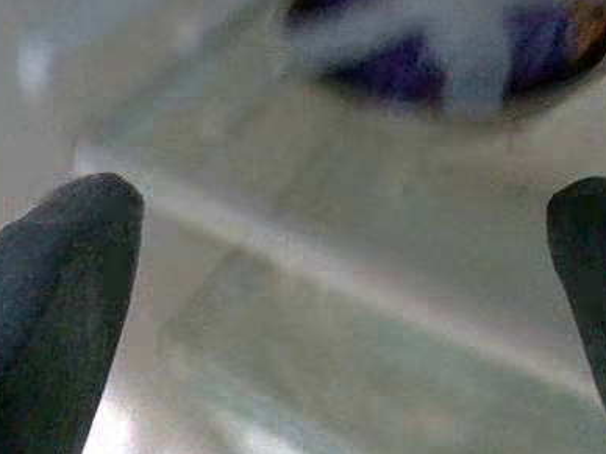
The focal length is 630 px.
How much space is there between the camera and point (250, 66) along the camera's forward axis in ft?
1.178

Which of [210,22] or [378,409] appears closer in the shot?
[210,22]

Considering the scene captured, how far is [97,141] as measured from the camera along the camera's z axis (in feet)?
0.961

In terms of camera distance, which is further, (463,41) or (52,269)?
(463,41)

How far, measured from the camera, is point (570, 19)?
26.5cm

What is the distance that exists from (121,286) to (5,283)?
2.6 centimetres

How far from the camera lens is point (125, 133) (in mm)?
305

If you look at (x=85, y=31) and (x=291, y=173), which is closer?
(x=85, y=31)

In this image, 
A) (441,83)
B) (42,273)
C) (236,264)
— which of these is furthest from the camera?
(236,264)

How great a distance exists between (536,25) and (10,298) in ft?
0.853

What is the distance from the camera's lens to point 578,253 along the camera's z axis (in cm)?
9.3

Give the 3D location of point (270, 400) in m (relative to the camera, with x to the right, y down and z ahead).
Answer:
(-0.023, 0.119, 0.451)

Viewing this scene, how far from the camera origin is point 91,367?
0.263ft

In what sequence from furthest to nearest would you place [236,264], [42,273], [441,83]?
[236,264] > [441,83] > [42,273]

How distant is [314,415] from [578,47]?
29.2 centimetres

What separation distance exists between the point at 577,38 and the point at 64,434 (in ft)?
0.842

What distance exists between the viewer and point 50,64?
25.8 cm

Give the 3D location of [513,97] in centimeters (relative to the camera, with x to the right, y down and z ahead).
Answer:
(8.4, -5.2, 24.8)

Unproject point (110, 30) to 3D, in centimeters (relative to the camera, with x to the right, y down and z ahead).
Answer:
(-8.7, -8.9, 27.5)

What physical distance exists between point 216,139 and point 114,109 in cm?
7.5

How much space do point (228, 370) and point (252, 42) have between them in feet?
0.746

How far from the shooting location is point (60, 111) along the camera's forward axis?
27.0 centimetres

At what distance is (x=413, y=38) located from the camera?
276mm
